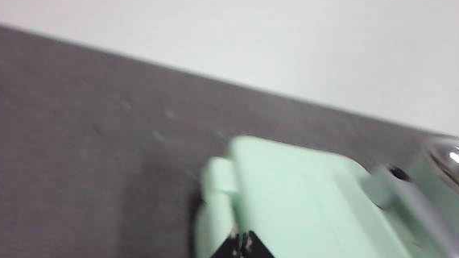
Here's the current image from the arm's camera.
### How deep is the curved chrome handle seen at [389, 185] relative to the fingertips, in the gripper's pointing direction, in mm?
That'd be 198 mm.

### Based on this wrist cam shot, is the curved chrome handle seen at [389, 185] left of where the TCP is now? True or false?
false

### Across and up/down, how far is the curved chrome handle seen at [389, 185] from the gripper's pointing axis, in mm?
It's 133 mm to the right and 71 mm down in the gripper's frame.

